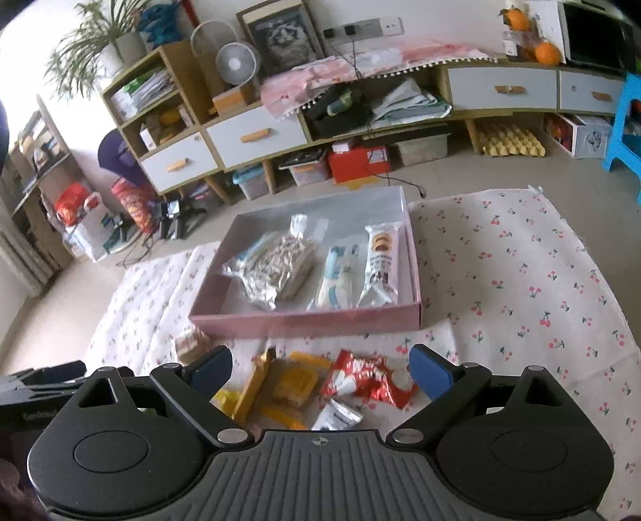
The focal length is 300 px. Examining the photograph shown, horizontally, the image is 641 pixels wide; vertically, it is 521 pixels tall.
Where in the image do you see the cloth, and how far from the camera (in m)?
(521, 281), 0.269 m

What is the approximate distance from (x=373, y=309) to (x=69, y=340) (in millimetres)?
1608

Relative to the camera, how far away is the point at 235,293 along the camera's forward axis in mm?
384

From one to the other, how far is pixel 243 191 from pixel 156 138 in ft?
1.58

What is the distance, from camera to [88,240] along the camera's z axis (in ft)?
4.60

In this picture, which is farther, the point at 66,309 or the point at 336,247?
the point at 66,309

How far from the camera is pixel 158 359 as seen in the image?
1.142 feet

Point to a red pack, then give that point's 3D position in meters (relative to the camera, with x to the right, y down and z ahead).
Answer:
[368,379], at (0.040, 0.085, 0.237)

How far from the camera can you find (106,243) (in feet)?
4.88

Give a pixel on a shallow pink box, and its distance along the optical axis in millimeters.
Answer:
[304, 321], 285 millimeters

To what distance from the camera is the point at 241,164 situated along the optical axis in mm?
1112

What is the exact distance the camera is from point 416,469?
45 mm

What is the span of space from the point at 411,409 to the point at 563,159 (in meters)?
1.26

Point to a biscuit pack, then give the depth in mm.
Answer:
(382, 265), 307 mm

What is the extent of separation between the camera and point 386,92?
94.6cm

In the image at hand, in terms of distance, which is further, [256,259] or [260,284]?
[256,259]

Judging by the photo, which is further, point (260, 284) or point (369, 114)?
point (369, 114)

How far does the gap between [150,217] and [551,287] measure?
5.395 ft

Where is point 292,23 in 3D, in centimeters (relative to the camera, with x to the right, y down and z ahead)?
(-11.3, -100.1, 86.0)

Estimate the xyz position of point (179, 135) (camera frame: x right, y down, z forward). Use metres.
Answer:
(-0.585, -0.583, 1.039)

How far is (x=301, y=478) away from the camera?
0.04 m
